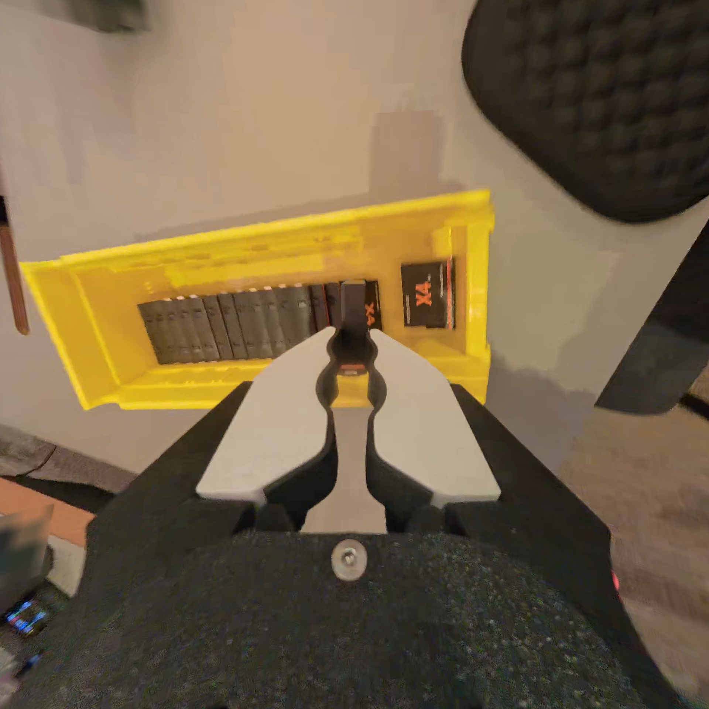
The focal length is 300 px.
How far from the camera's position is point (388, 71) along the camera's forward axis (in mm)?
204

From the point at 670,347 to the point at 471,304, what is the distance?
232mm

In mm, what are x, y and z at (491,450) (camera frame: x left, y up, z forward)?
(-34, -24, 73)

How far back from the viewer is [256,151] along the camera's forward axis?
23.7 centimetres

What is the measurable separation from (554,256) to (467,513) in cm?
23.0

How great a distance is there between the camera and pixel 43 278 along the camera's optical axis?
19.9 centimetres

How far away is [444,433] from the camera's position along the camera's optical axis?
7.7 cm

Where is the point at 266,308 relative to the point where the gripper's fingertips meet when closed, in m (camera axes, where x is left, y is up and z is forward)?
(0.068, 0.027, 0.092)

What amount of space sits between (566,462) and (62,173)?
129.2cm

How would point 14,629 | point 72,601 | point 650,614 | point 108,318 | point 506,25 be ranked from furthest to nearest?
point 650,614 > point 14,629 > point 108,318 > point 506,25 > point 72,601

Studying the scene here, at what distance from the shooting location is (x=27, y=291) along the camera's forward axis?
12.85 inches

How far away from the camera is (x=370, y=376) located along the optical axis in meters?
0.101

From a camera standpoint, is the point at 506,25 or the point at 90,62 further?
the point at 90,62

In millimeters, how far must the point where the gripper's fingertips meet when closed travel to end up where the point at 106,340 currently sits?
213

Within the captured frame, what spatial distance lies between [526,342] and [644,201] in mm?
112

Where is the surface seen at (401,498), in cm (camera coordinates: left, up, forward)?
(-1.1, -3.3, 6.9)

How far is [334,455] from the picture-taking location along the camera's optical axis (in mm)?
76

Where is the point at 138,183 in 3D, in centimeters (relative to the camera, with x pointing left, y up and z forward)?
(19.1, 15.2, 26.4)

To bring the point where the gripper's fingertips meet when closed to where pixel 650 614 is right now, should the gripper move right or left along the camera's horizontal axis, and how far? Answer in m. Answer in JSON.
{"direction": "right", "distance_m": 1.071}

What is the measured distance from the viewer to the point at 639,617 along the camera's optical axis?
1.090m

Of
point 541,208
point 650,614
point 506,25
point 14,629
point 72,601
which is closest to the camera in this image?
point 72,601

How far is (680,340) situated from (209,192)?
442 millimetres

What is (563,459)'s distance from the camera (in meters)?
0.270

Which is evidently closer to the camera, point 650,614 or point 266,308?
point 266,308

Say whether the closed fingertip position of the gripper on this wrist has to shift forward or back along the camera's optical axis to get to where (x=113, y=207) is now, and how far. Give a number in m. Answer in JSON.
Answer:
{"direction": "forward", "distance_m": 0.132}

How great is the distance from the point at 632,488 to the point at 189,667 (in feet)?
4.421

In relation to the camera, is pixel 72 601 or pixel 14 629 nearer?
pixel 72 601
